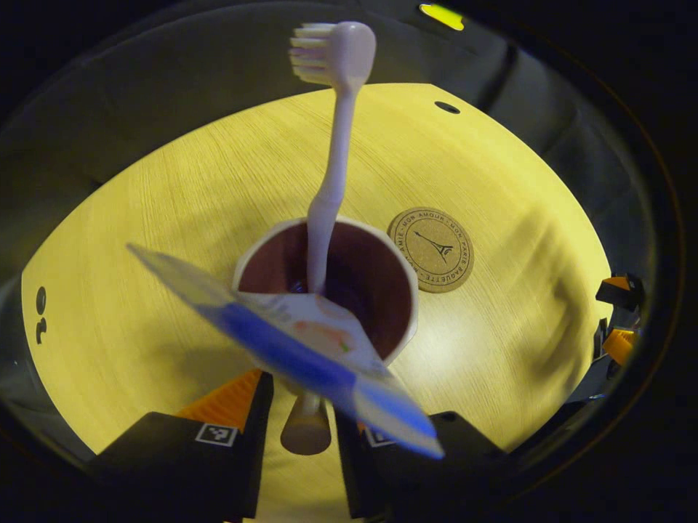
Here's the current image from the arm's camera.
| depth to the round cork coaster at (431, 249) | 8.5 inches. |
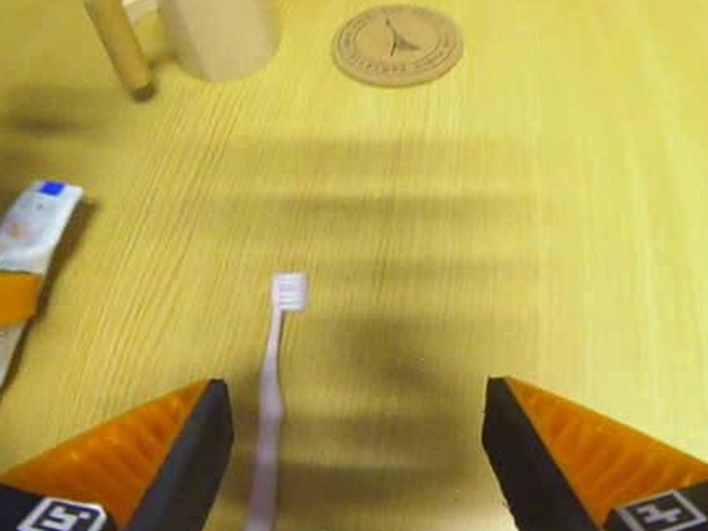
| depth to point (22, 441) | 9.2 inches. |
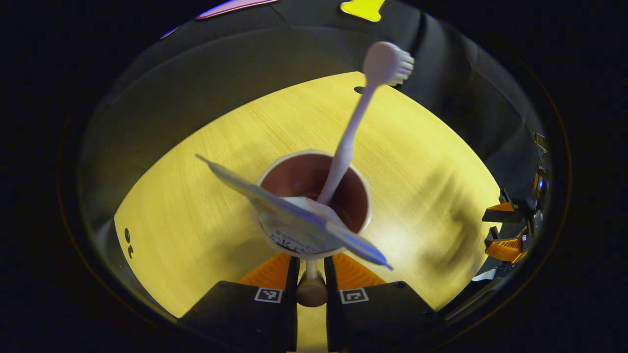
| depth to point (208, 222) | 8.2 inches. |
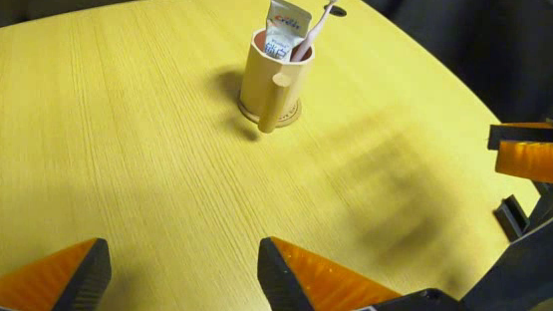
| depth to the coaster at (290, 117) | 17.1 inches. |
